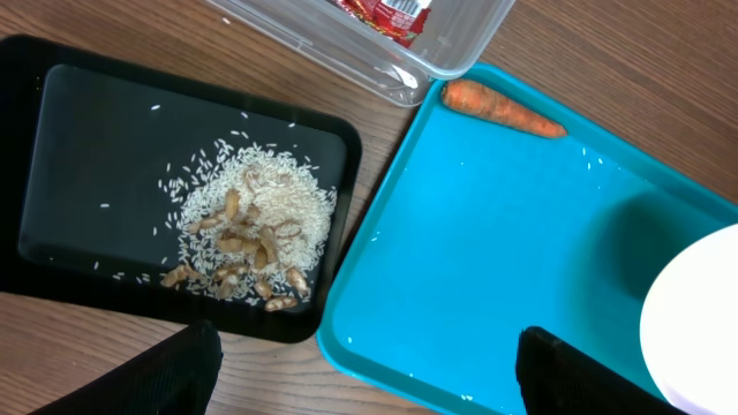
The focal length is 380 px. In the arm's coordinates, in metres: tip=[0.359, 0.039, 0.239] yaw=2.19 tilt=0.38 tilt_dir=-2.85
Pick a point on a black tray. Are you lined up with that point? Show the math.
Black tray: at (73, 130)
Going straight down, the gripper lands at: (334, 221)
Gap right in the image ≈ -0.211 m
Gap up in the image ≈ 0.076 m
Image right, in the arm's axes = (cos(yaw), sin(yaw)) = (cos(2.19), sin(2.19)) = (-0.580, 0.814)
Image up, in the arm's axes = (-sin(yaw), cos(yaw)) = (-0.814, -0.580)
Move = gap right × image right + gap up × image up = -0.211 × (-0.580, 0.814) + 0.076 × (-0.814, -0.580) = (0.061, -0.216) m
Goal = tip + move = (0.359, 0.039) + (0.061, -0.216) = (0.420, -0.177) m
Distance to move = √(0.061² + (-0.216)²) = 0.224 m
Lined up (within 0.02 m)? 0.224 ≥ 0.02, so no
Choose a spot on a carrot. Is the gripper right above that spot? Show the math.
Carrot: at (469, 98)
Going straight down, the gripper lands at: (334, 221)
Gap right in the image ≈ 0.111 m
Gap up in the image ≈ 0.105 m
Image right, in the arm's axes = (cos(yaw), sin(yaw)) = (cos(2.19), sin(2.19)) = (-0.580, 0.814)
Image up, in the arm's axes = (-sin(yaw), cos(yaw)) = (-0.814, -0.580)
Move = gap right × image right + gap up × image up = 0.111 × (-0.580, 0.814) + 0.105 × (-0.814, -0.580) = (-0.150, 0.029) m
Goal = tip + move = (0.359, 0.039) + (-0.150, 0.029) = (0.209, 0.068) m
Distance to move = √((-0.150)² + 0.029²) = 0.153 m
Lined up (within 0.02 m)? 0.153 ≥ 0.02, so no
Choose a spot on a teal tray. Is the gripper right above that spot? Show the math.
Teal tray: at (526, 228)
Going straight down, the gripper lands at: (334, 221)
Gap right in the image ≈ 0.182 m
Gap up in the image ≈ -0.008 m
Image right, in the arm's axes = (cos(yaw), sin(yaw)) = (cos(2.19), sin(2.19)) = (-0.580, 0.814)
Image up, in the arm's axes = (-sin(yaw), cos(yaw)) = (-0.814, -0.580)
Move = gap right × image right + gap up × image up = 0.182 × (-0.580, 0.814) + (-0.008) × (-0.814, -0.580) = (-0.099, 0.153) m
Goal = tip + move = (0.359, 0.039) + (-0.099, 0.153) = (0.260, 0.192) m
Distance to move = √((-0.099)² + 0.153²) = 0.182 m
Lined up (within 0.02 m)? 0.182 ≥ 0.02, so no
